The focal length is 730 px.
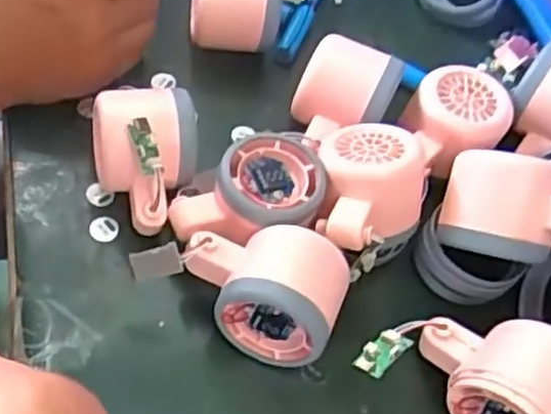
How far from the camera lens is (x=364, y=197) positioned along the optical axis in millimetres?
407

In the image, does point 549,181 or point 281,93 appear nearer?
point 549,181

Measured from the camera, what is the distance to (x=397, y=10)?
58.8cm

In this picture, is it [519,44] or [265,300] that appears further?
[519,44]

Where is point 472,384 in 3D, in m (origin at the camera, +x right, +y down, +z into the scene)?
(0.095, 0.088, 0.371)

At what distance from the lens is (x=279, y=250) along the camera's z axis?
380mm

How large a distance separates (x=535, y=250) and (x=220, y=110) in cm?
21.7

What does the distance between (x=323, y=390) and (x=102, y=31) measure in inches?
9.57

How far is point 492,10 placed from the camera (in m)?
0.586

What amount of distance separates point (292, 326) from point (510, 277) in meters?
0.143

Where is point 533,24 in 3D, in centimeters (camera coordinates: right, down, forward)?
(18.4, -13.2, 58.3)

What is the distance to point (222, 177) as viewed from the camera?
0.399 meters

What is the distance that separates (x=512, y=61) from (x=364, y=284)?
232mm

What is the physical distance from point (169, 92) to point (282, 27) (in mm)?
162

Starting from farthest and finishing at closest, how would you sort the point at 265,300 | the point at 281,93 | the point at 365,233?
the point at 281,93 → the point at 365,233 → the point at 265,300

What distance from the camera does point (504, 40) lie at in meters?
0.573

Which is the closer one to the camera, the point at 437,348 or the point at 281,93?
the point at 437,348

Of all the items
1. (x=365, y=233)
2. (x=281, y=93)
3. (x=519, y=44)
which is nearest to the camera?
(x=365, y=233)

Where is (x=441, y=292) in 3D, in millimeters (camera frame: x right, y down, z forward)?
(95, 51, 444)

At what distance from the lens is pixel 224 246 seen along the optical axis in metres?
0.379

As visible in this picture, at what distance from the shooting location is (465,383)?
1.229 ft

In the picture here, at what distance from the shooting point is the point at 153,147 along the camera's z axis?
38.7 cm

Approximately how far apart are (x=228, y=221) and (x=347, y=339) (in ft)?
0.306
